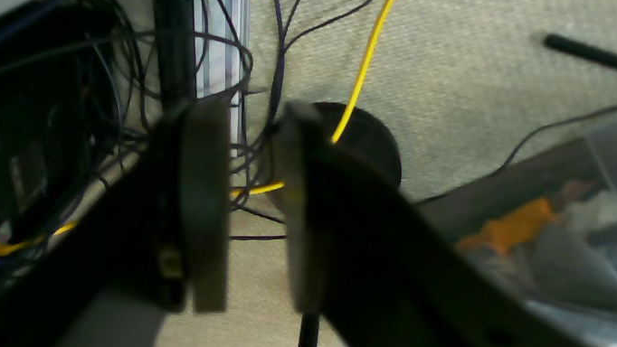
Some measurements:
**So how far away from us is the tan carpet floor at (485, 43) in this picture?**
approx. 64.7 cm

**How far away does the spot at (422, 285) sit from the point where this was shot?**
approx. 6.8 cm

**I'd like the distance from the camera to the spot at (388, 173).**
approx. 74.4 cm

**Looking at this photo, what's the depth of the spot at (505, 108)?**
approx. 69.6 cm

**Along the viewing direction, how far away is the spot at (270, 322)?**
approx. 102.9 cm

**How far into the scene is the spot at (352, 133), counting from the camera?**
approx. 72.4 cm

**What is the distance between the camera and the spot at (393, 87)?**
approx. 69.0 cm

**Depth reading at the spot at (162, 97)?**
approx. 68.7 cm

